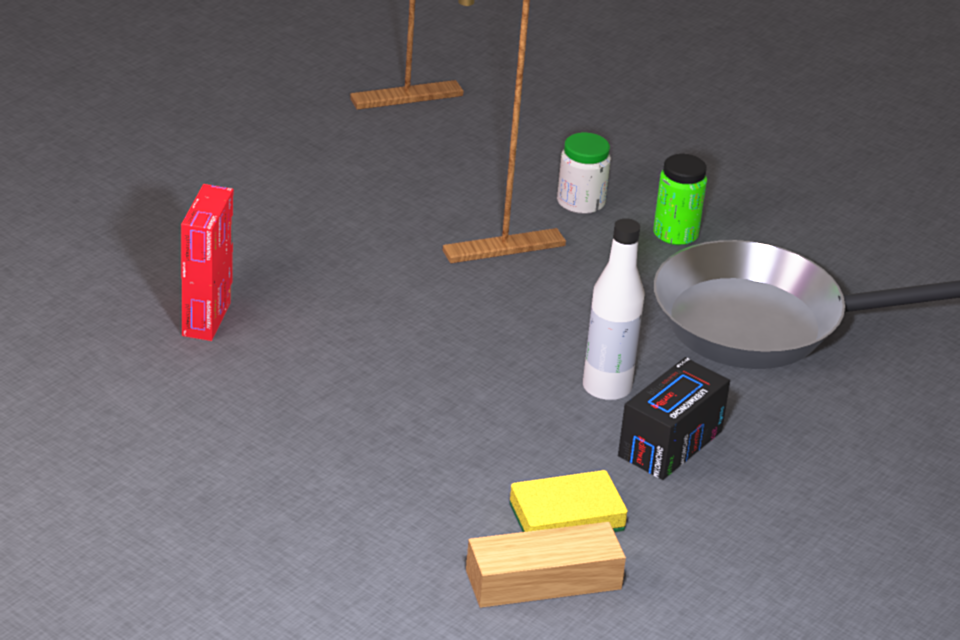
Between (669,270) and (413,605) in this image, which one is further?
(669,270)

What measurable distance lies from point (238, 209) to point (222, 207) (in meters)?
0.297

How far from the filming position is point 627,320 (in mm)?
2771

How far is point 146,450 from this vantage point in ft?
8.861

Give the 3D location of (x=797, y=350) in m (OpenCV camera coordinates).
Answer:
(0.387, 0.037, 2.881)

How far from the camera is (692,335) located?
2888 mm

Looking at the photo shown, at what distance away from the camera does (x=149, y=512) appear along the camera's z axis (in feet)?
8.578

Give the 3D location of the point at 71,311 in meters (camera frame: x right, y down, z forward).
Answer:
(-0.502, -0.010, 2.907)

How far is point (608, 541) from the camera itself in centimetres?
255.5

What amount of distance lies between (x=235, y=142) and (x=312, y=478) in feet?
2.374

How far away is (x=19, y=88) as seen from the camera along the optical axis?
3.326 metres

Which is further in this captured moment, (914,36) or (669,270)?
(914,36)

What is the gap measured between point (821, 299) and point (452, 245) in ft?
1.567

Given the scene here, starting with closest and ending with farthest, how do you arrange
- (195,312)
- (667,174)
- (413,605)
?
(413,605) < (195,312) < (667,174)

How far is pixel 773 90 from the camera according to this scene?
3.467 meters

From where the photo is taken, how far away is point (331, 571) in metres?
2.557

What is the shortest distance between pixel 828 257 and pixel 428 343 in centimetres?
57.6
